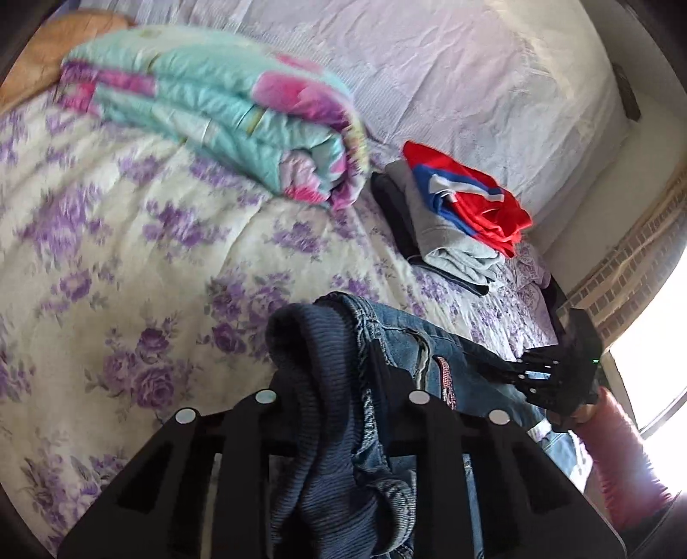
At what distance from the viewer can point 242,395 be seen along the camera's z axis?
11.9 cm

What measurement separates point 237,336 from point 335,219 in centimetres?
17.9

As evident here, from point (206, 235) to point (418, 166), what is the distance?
1.108ft

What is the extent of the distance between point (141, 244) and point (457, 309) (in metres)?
0.392

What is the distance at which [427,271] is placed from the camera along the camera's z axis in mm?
400

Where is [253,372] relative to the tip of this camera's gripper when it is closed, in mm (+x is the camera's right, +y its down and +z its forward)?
(-47, 13, 0)

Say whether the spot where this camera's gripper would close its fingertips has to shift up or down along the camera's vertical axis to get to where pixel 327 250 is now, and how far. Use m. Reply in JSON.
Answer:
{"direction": "up", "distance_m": 0.063}

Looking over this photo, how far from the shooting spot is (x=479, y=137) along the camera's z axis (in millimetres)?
585

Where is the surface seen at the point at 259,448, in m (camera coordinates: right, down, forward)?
(-0.022, 0.044, 0.058)

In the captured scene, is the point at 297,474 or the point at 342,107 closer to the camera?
the point at 297,474

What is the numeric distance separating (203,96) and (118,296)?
8.10 inches

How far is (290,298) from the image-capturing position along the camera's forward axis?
177mm

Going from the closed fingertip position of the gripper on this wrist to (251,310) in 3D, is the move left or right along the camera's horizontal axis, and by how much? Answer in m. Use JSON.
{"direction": "left", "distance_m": 0.054}

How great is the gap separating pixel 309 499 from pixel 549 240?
49.60 inches

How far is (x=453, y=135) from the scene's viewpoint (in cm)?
59.4

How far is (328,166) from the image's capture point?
253mm

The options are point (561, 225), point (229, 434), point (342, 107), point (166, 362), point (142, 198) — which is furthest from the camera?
point (561, 225)

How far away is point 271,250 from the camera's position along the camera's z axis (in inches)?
7.72

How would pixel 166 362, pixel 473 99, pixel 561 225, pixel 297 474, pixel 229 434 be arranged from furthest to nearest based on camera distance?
pixel 561 225 → pixel 473 99 → pixel 166 362 → pixel 297 474 → pixel 229 434

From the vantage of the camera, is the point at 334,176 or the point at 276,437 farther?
the point at 334,176

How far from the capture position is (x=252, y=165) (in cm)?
23.2

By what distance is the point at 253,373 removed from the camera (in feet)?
0.427

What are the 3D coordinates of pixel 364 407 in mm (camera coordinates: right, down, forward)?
(10, 52, 102)

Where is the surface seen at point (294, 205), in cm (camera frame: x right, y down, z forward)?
(-4.7, -7.7, 25.5)

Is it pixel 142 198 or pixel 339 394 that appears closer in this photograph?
pixel 339 394

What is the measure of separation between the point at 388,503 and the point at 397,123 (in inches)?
28.77

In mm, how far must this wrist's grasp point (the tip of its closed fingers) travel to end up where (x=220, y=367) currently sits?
63
